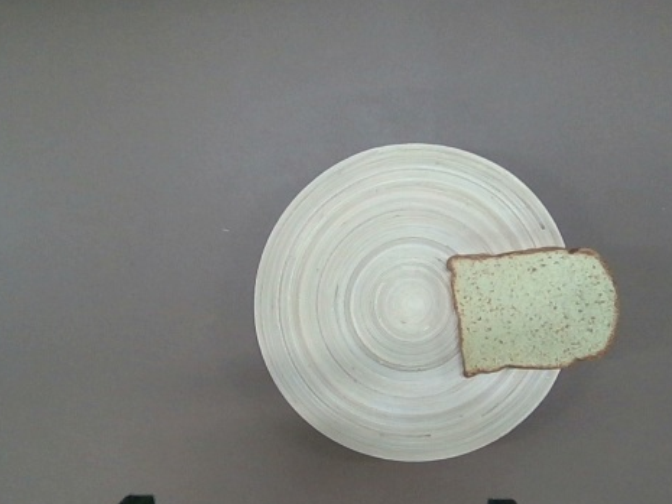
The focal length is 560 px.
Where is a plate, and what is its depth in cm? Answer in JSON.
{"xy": [356, 319], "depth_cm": 54.9}
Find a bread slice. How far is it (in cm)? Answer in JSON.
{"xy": [538, 306], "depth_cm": 49.9}
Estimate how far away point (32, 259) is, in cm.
55.9
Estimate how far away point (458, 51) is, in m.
0.52
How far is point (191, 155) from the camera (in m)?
0.54
